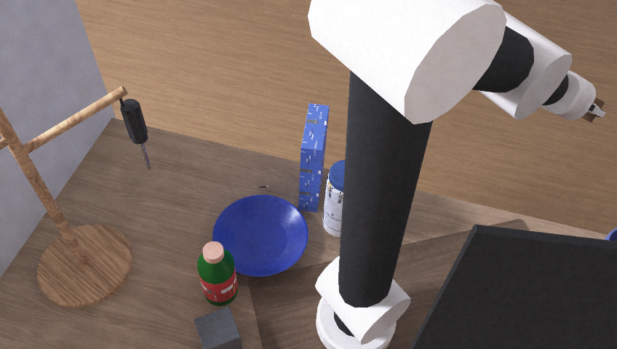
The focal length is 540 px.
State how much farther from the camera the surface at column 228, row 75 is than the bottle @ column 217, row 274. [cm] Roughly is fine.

149 cm.

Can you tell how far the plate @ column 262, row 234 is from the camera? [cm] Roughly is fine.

95 cm.

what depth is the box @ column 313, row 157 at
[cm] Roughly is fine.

86 cm.

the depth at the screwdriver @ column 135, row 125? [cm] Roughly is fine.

70 cm.

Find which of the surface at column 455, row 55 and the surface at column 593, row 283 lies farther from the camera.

The surface at column 593, row 283.

